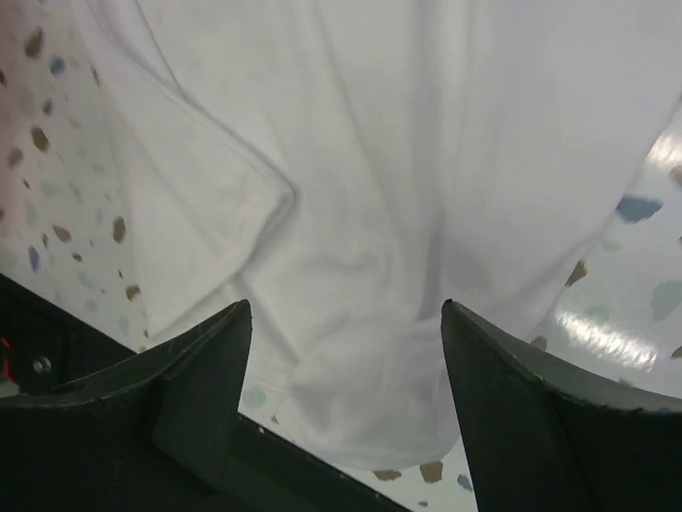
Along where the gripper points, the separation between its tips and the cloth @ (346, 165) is 114 millimetres.
